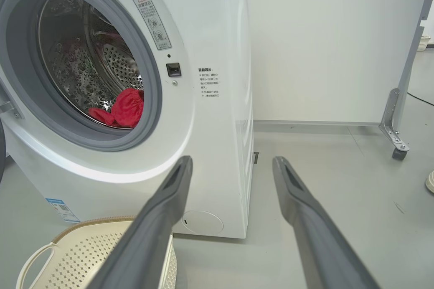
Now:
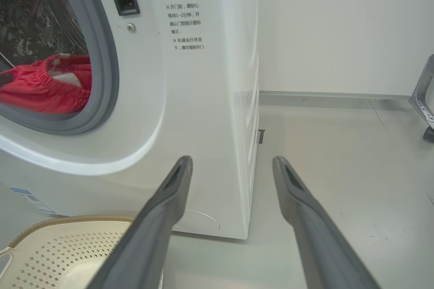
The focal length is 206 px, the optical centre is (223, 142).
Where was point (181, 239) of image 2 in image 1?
[192, 241]
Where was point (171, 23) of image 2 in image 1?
[201, 83]
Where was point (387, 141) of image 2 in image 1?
[362, 161]
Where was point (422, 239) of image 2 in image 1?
[390, 238]
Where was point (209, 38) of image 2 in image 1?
[222, 91]
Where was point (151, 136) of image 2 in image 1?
[177, 151]
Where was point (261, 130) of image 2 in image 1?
[256, 152]
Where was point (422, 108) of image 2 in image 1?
[389, 133]
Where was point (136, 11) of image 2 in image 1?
[179, 75]
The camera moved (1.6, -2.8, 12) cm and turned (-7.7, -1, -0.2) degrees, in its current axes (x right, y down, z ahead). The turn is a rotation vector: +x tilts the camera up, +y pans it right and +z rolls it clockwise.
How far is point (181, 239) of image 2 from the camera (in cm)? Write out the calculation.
In image 1: (192, 241)
Lens distortion: small
Corrected for the turn = (192, 241) rotated by (7.7, 1, 0.2) degrees = (197, 209)
Shift in y = 209 - 239 = -30 px
Pixels from centre = 209 - 142 = 67 px
Depth = (focal length * move down - pixels from centre * move ahead) / shift = (206 * (-2.8) - 67 * 12) / (-30) = (-576.8 - 804) / (-30) = -1380.8 / (-30) = 46.0 cm
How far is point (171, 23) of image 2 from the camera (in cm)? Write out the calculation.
In image 1: (201, 83)
Lens distortion: small
Corrected for the turn = (201, 83) rotated by (7.7, 1, 0.2) degrees = (204, 52)
Shift in x = 204 - 171 = 33 px
Pixels from centre = 204 - 223 = -19 px
Depth = (focal length * move right - pixels from centre * move ahead) / shift = (206 * 1.6 - (-19) * 12) / 33 = (329.6 - (-228)) / 33 = 557.6 / 33 = 16.9 cm
